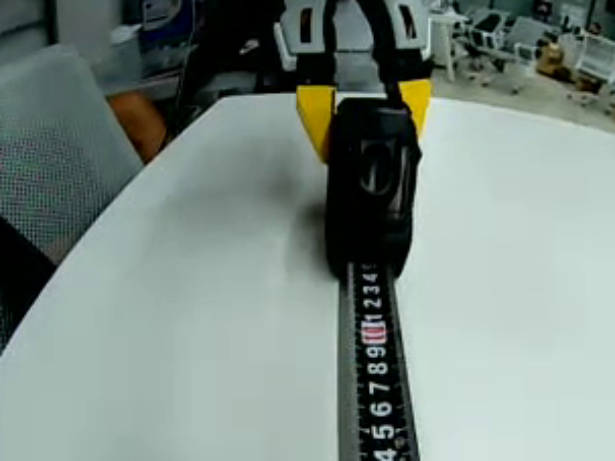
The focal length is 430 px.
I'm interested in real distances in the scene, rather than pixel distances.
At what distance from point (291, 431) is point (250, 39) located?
3.701 ft

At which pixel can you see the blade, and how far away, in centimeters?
(384, 429), 14.1 centimeters

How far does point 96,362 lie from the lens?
0.192m

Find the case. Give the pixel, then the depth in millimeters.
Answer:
(370,183), 213 millimeters

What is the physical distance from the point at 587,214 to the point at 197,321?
30.2 cm

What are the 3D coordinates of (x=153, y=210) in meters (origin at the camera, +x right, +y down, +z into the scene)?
(-0.120, -0.020, 0.321)

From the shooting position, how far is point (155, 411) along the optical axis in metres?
0.166

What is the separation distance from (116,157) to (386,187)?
0.290 metres

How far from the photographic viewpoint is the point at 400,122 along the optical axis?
21.6 cm

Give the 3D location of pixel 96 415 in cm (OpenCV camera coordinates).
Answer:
(-9.9, 7.4, 16.5)

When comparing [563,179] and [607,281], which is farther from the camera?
[563,179]

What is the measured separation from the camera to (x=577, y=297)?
0.702 ft

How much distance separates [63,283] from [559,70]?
4.858 m

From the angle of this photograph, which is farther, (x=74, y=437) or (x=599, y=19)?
(x=599, y=19)

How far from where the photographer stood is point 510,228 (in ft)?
0.904

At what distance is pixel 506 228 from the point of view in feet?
0.904

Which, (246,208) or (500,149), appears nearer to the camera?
(246,208)

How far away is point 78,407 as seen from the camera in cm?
16.9

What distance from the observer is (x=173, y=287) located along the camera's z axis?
0.237 meters
